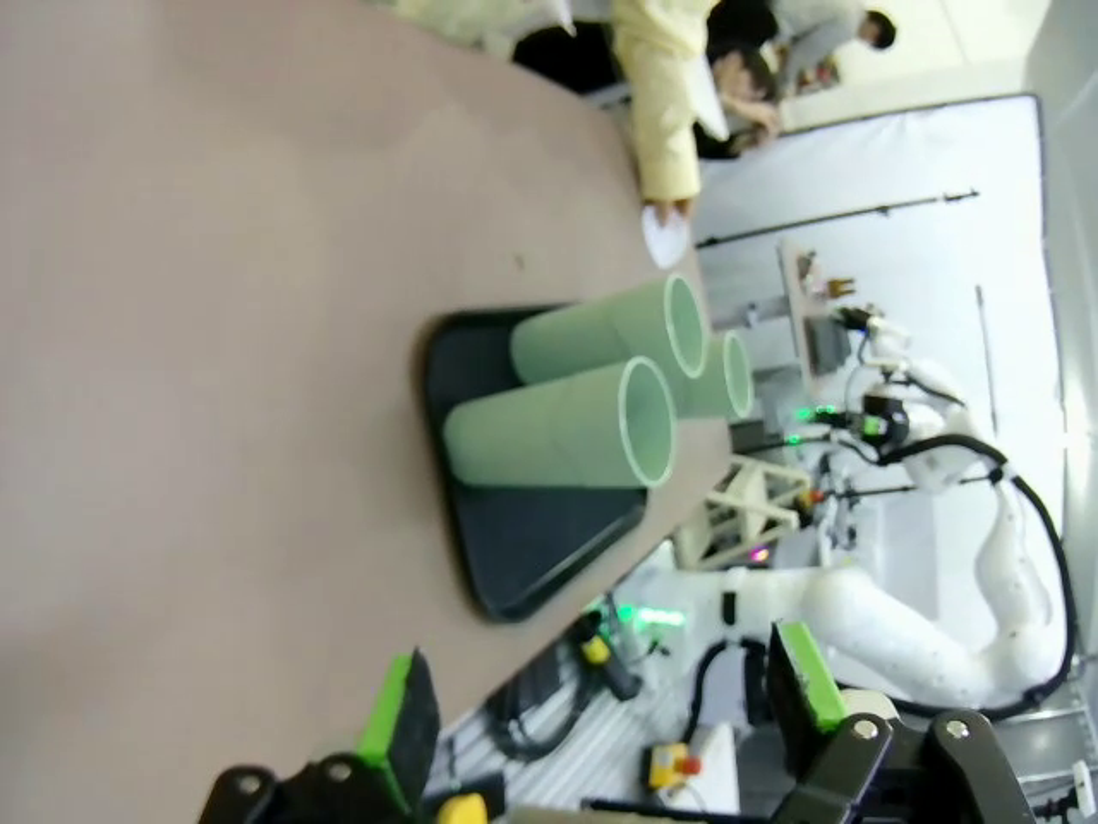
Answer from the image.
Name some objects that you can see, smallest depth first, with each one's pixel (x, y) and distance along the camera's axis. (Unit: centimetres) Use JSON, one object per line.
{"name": "light green cup", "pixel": [611, 426], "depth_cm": 38.3}
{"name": "light green cup", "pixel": [661, 321], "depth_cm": 47.0}
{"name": "black tray", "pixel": [517, 548], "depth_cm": 53.9}
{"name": "light green cup", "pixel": [724, 387], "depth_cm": 59.1}

